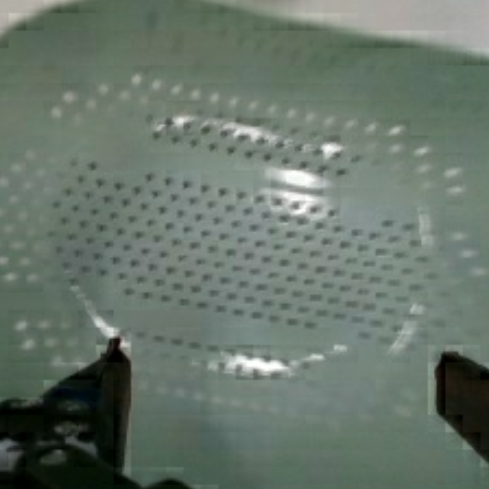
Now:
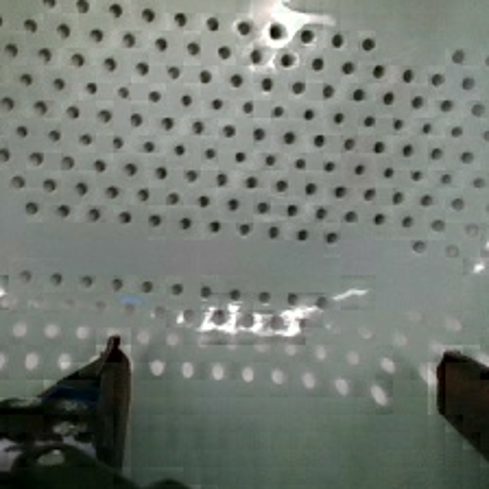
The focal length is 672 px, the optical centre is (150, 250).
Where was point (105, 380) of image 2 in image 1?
on the gripper
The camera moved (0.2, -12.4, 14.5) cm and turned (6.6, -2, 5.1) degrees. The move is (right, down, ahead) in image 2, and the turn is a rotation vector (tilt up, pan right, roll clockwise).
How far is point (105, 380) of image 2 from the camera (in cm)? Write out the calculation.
Match in image 1: it moves with the camera, so can't triangulate
Depth by eye: about 13.6 cm
